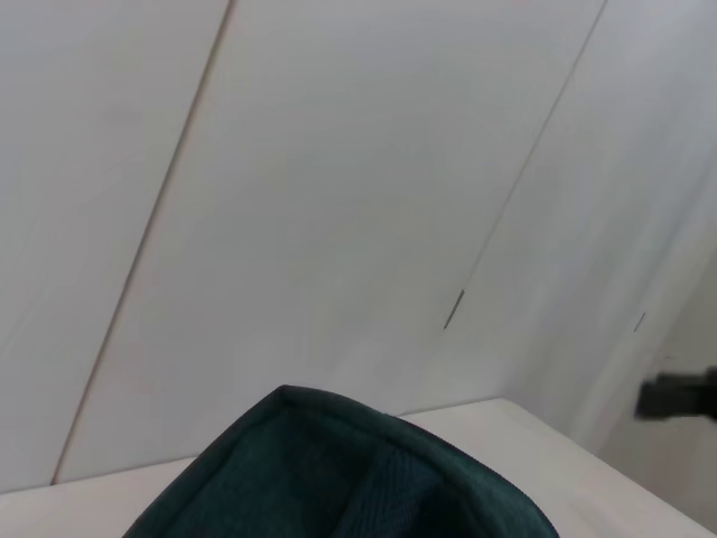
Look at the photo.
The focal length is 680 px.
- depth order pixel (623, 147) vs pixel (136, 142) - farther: pixel (623, 147)
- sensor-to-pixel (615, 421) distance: 163.7 cm
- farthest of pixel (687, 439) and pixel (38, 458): pixel (687, 439)
